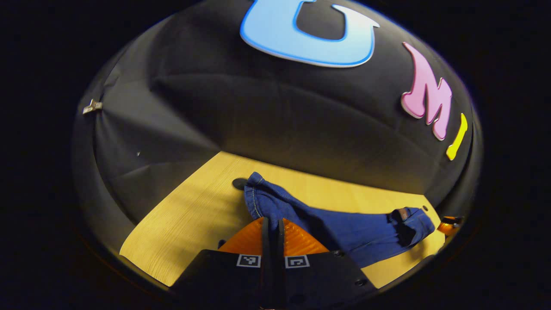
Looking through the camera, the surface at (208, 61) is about 0.198 m away.
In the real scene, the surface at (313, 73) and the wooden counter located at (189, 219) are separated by 0.424 m, point to point.
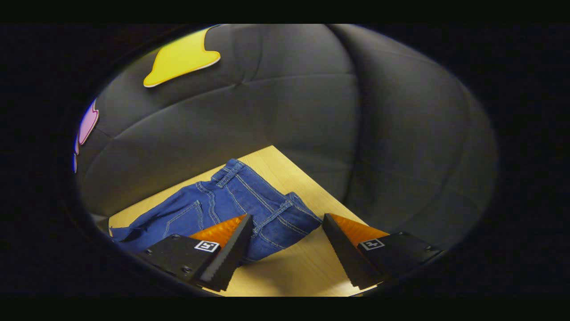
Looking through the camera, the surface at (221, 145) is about 0.308 m away.
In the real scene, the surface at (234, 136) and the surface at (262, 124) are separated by 0.073 m, point to point.
